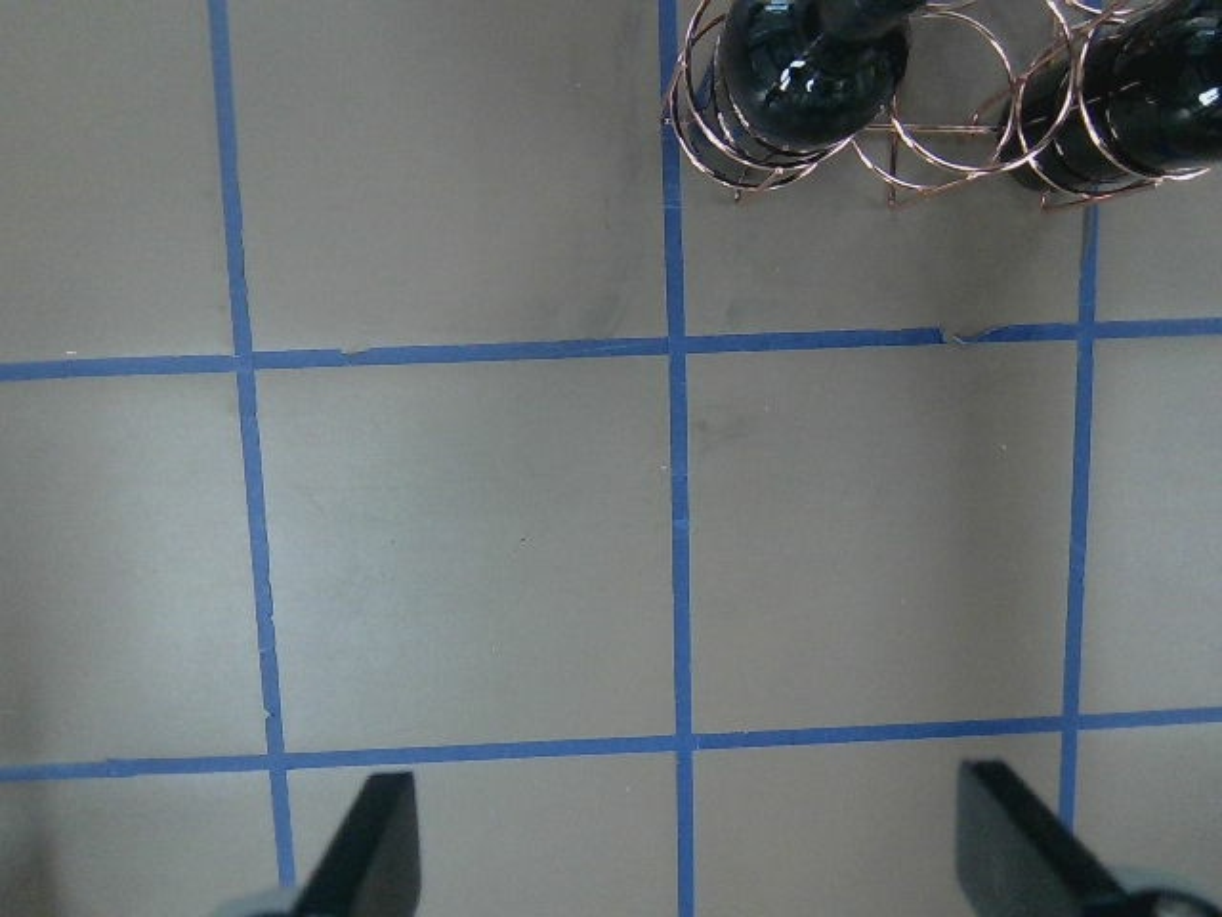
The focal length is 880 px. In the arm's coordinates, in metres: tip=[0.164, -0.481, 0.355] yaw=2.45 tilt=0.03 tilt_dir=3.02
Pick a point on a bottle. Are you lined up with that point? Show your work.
Bottle: at (1152, 77)
Going straight down, the gripper lands at: (624, 510)
Error right in the image: about 0.212 m
Error up in the image: about 0.194 m
Image right, in the arm's axes = (cos(yaw), sin(yaw)) = (cos(2.45), sin(2.45)) = (-0.770, 0.638)
Image up, in the arm's axes = (-sin(yaw), cos(yaw)) = (-0.638, -0.770)
Move = error right * image right + error up * image up = 0.212 * (-0.770, 0.638) + 0.194 * (-0.638, -0.770) = (-0.287, -0.014) m
Goal = tip + move = (0.164, -0.481) + (-0.287, -0.014) = (-0.123, -0.495) m
Length of the move = sqrt((-0.287)^2 + (-0.014)^2) = 0.287 m
Lined up (within 0.02 m)? 0.287 >= 0.02, so no
